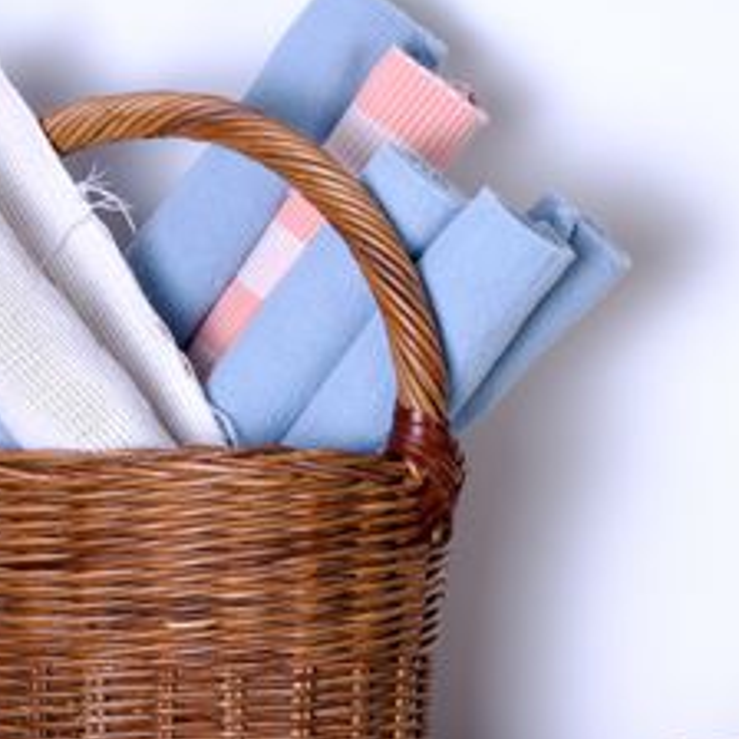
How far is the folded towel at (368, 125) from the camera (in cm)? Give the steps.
Edge pixels: (440, 73), (202, 377)
Physical size: about 16.8 cm
Size in the image = sqrt((440 - 202)^2 + (377 - 73)^2) = 386 px
Focal length: about 4310 px
Depth = focal length * physical size / size in the image = 4310 * 16.8 / 386 = 187.6 cm
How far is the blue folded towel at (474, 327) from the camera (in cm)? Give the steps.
Edge pixels: (493, 192), (303, 448)
Physical size: about 13.3 cm
Size in the image = sqrt((493 - 303)^2 + (448 - 192)^2) = 319 px
Depth = focal length * physical size / size in the image = 4310 * 13.3 / 319 = 179.7 cm
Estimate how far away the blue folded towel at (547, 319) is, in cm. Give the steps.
Edge pixels: (627, 253), (456, 425)
Physical size: about 10.5 cm
Size in the image = sqrt((627 - 456)^2 + (425 - 253)^2) = 243 px
Depth = focal length * physical size / size in the image = 4310 * 10.5 / 243 = 186.2 cm
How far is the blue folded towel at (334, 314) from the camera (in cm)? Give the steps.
Edge pixels: (427, 168), (228, 429)
Physical size: about 14.0 cm
Size in the image = sqrt((427 - 228)^2 + (429 - 168)^2) = 328 px
Depth = focal length * physical size / size in the image = 4310 * 14.0 / 328 = 184.0 cm
